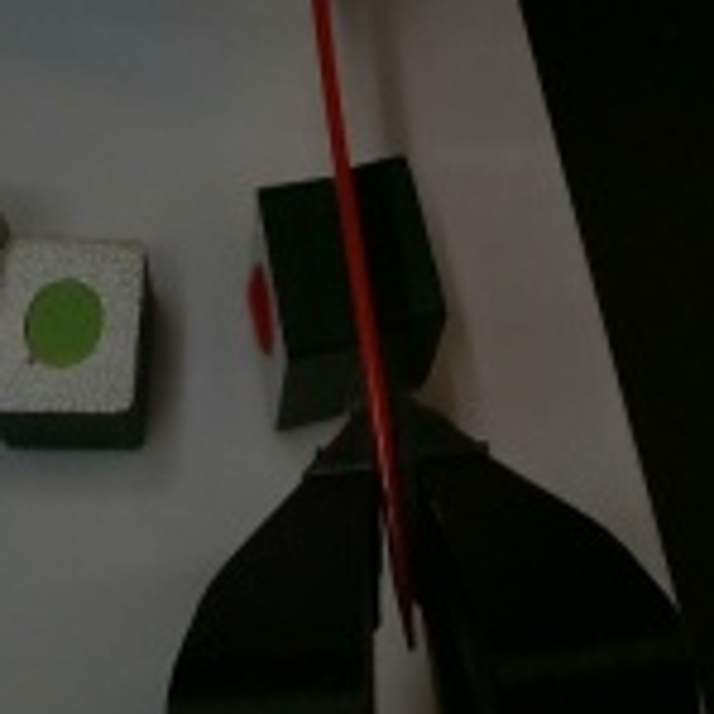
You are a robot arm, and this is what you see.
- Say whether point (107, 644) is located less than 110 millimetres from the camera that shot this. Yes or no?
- No
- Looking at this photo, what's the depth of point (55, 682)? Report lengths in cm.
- Somewhere near 17.3 centimetres.
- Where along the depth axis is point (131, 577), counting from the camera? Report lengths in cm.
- About 18.0 centimetres.
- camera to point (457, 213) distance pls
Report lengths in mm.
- 212 millimetres or so.
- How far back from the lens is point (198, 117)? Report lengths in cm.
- Estimated at 21.1 centimetres.
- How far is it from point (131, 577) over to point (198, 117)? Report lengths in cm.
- That's roughly 9.5 centimetres.
